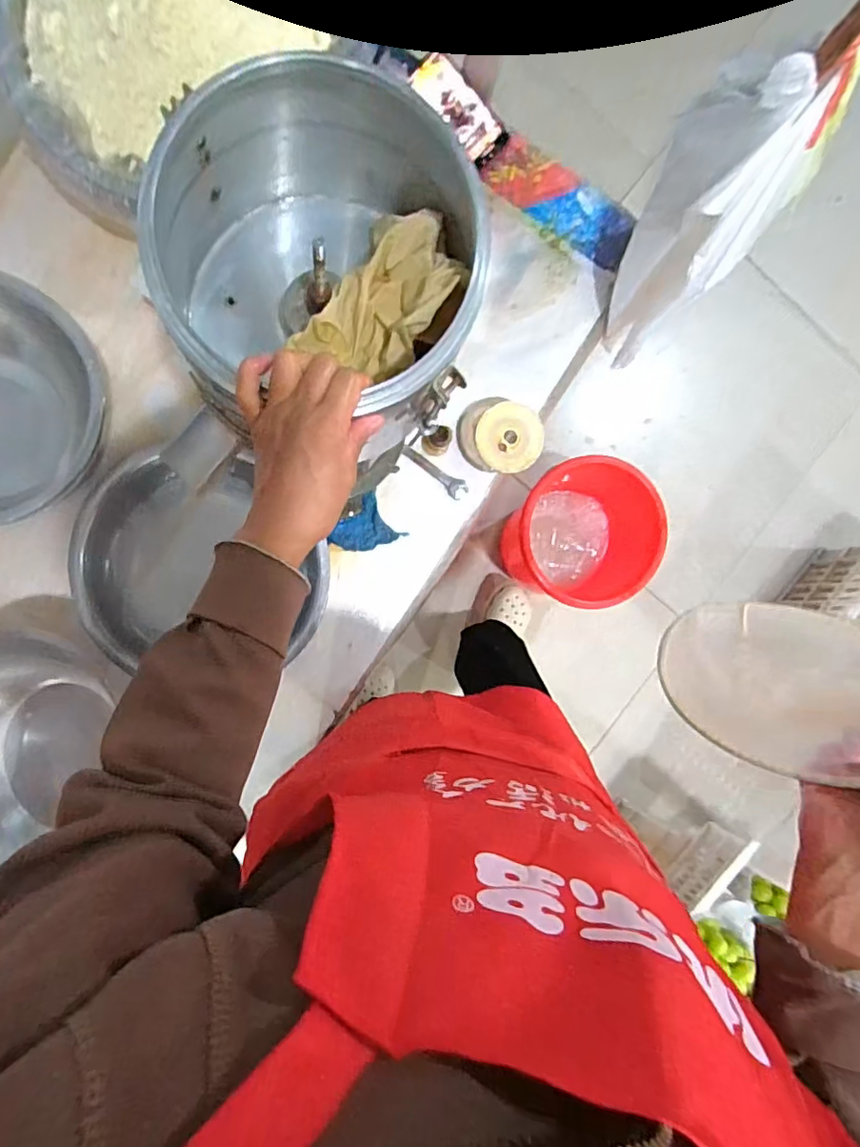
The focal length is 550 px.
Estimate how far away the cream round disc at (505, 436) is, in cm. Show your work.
Opposite edges: (456, 436), (544, 436)
Real size: about 12.8 cm
Size in the image = 544 - 456 = 88 px
Distance from the camera = focal length * real size / size in the image = 550 * 12.8 / 88 = 80.0 cm
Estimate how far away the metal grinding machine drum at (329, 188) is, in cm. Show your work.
Opposite edges: (356, 62), (359, 479)
Real size: about 34.0 cm
Size in the image = sqrt((359 - 356)^2 + (479 - 62)^2) = 417 px
Distance from the camera = focal length * real size / size in the image = 550 * 34.0 / 417 = 44.8 cm
